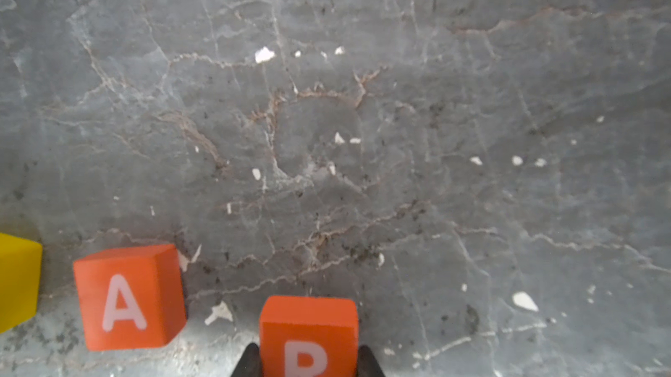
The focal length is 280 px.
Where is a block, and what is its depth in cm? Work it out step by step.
Pixel: (309, 328)
Edge pixels: (260, 355), (357, 359)
Span in the image = √((357 − 260)² + (359 − 355)²) = 97 px
Actual span ≈ 2.8 cm
Depth = focal length × actual span ÷ span in the image = 280 × 2.8 ÷ 97 = 8.1 cm
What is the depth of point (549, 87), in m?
0.092
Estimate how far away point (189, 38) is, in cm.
9.8
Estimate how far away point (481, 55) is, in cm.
9.3
